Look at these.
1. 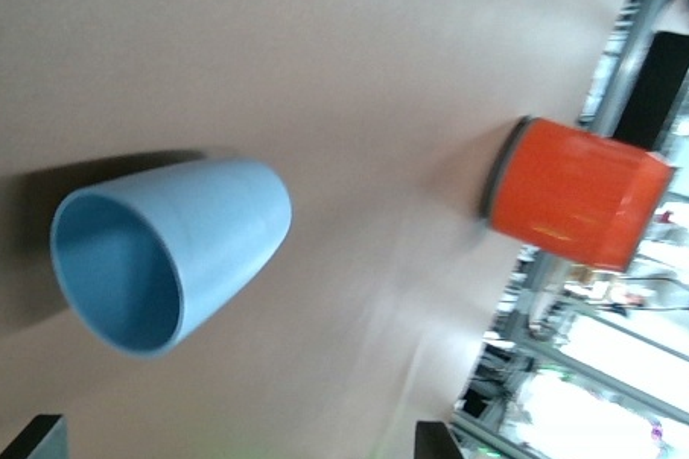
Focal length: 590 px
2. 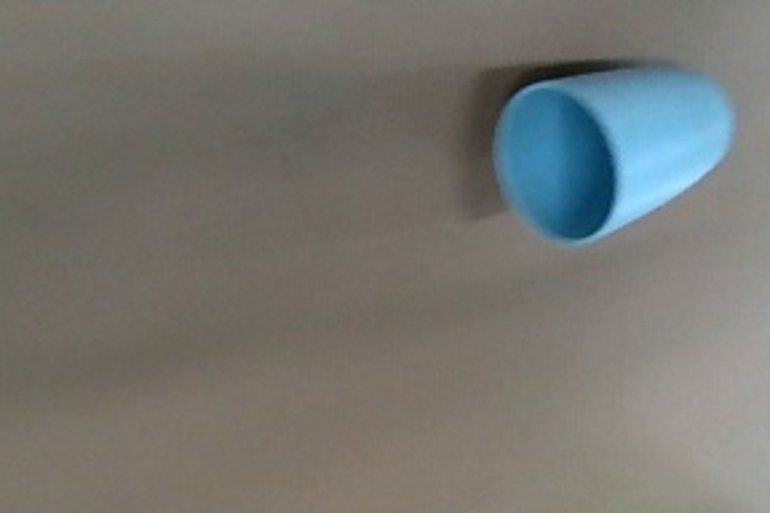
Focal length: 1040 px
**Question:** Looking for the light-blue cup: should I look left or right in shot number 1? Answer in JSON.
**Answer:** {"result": "left"}

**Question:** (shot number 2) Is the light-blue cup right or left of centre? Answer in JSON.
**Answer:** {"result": "right"}

